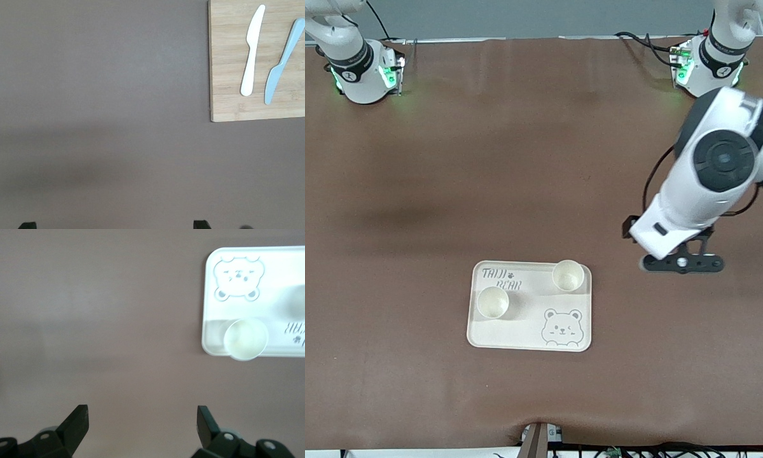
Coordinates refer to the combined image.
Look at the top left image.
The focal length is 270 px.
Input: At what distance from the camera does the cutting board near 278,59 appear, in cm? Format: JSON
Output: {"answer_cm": 54.0}
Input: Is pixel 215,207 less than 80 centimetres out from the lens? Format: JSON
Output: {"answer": true}
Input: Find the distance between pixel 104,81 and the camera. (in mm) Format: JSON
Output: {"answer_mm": 525}
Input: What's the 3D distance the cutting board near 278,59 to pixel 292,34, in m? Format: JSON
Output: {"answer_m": 0.051}
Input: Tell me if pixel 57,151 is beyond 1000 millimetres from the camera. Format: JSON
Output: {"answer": false}
